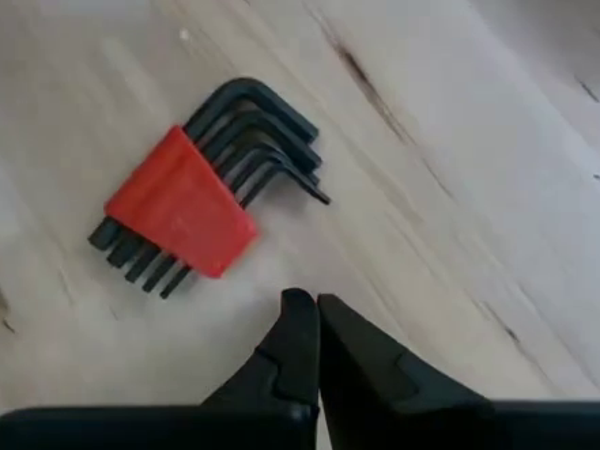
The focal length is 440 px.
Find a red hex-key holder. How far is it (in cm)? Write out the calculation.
Position in the image: (176, 219)
Edges: (128, 269), (303, 119)
Size in pixels = √((303 − 128)² + (269 − 119)²) = 230 px
Physical size ≈ 6.0 cm
Depth = focal length × physical size / size in pixels = 440 × 6.0 / 230 = 11.5 cm
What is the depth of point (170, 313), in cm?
11.7
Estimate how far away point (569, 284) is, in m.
0.106
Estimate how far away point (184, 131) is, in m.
0.115
